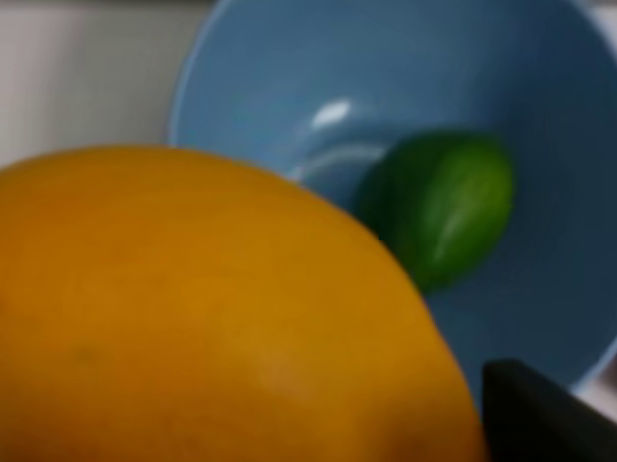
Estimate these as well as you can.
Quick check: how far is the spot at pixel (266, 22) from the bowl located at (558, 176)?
Estimated: 14.9 cm.
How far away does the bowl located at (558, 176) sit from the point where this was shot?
It's about 32.2 cm away.
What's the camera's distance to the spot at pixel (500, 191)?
The camera is 26.5 cm from the spot at pixel (500, 191).
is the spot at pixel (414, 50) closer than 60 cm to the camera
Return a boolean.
True
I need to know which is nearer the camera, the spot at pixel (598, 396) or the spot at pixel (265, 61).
The nearer one is the spot at pixel (265, 61).
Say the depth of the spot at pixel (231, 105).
Around 29.3 cm.
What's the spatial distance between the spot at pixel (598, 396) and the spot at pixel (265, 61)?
It's about 23.9 cm.
